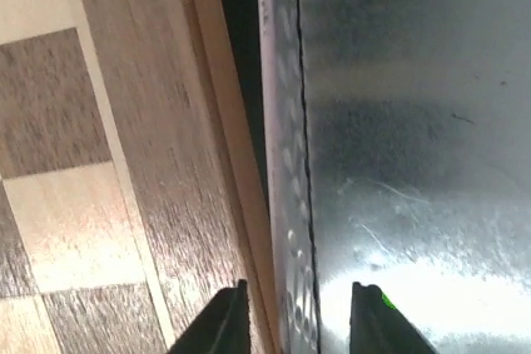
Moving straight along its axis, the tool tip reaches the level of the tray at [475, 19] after 5cm.
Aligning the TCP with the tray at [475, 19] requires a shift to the right.
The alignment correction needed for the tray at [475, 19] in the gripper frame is 4cm right and 5cm up.
